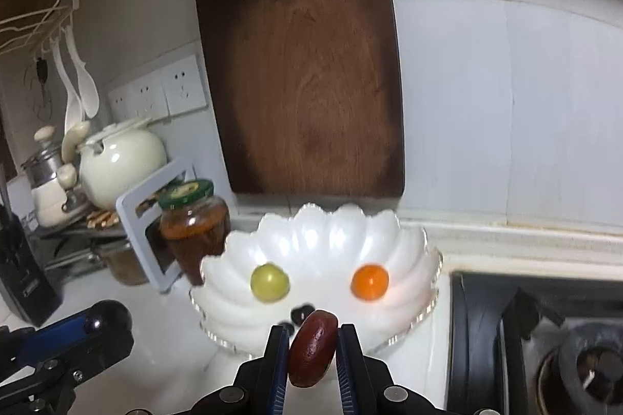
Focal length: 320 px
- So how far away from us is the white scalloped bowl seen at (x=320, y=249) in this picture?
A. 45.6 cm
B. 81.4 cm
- A.
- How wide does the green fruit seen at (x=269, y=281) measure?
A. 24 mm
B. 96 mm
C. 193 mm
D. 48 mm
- D.
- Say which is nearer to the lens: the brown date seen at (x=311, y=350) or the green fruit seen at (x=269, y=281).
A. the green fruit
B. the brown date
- B.
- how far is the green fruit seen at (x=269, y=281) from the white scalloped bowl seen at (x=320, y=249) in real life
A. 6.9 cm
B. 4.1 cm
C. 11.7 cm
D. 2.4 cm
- C.
